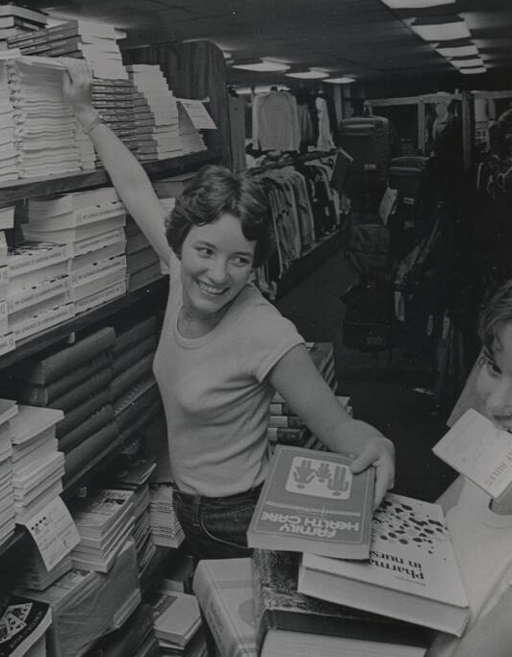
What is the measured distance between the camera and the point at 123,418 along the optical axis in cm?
227

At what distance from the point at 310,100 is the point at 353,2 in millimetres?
5489

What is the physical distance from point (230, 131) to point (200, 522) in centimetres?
171

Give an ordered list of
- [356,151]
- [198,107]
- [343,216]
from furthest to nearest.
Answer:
1. [343,216]
2. [356,151]
3. [198,107]

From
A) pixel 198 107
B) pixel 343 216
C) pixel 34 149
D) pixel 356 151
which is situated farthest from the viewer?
pixel 343 216

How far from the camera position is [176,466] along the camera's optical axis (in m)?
1.99

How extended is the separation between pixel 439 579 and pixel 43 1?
11.0ft

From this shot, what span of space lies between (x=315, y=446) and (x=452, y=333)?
4.27ft

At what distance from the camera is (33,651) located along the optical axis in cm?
182

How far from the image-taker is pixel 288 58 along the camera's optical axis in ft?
21.0

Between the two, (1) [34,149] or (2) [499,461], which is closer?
(2) [499,461]

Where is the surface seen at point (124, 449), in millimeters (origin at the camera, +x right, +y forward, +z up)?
(-434, 2374, -398)

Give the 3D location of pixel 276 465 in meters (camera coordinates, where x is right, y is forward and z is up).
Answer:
(0.04, 1.29, -0.24)

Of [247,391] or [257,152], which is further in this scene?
[257,152]

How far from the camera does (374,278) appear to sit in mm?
4791

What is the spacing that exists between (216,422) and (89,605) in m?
0.66

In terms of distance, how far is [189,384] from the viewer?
6.04ft

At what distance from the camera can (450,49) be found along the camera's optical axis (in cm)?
630

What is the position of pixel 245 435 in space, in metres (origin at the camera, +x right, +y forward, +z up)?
(-0.03, 1.92, -0.28)

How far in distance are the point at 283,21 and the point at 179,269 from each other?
9.83 ft

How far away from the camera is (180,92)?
2807 millimetres

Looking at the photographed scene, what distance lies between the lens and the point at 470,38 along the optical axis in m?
5.58

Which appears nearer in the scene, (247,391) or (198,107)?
(247,391)
